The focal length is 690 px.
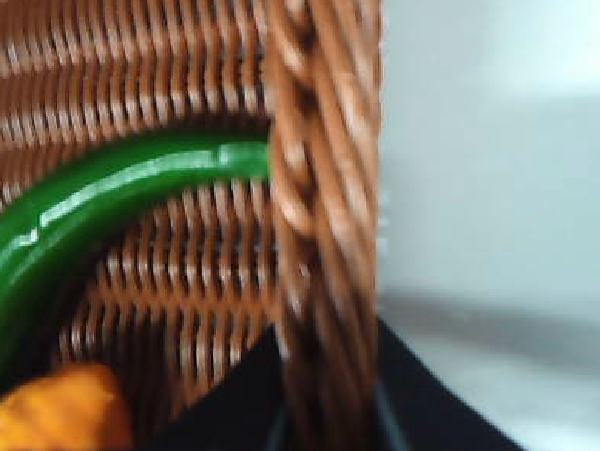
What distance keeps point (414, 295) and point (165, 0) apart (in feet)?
0.329

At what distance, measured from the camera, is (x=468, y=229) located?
0.532 feet

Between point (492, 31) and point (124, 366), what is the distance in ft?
0.417

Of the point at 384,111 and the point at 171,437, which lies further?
the point at 384,111

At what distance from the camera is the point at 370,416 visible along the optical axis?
100 millimetres

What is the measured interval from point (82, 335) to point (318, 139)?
0.124 metres

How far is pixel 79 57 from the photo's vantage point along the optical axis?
0.642ft

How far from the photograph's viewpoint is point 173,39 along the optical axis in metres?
0.181

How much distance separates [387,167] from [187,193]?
0.052m

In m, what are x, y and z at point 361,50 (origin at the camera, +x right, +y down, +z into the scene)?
(0.009, -0.025, 0.098)

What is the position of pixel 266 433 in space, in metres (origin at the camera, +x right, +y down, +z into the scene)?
(-0.004, 0.025, 0.087)

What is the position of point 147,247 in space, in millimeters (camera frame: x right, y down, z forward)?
(-41, 6, 188)

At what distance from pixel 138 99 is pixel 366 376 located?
0.113 metres

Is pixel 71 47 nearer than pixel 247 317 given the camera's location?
No

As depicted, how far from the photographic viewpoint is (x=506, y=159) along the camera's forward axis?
6.16 inches

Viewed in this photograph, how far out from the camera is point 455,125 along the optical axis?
163 millimetres

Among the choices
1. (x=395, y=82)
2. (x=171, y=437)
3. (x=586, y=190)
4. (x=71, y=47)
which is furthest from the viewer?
(x=71, y=47)

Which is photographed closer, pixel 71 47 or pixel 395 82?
pixel 395 82

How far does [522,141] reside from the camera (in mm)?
154

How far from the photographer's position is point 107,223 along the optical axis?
17.8 centimetres

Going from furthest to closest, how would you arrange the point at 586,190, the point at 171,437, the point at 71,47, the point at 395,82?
the point at 71,47, the point at 395,82, the point at 586,190, the point at 171,437

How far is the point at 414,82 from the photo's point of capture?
0.550ft
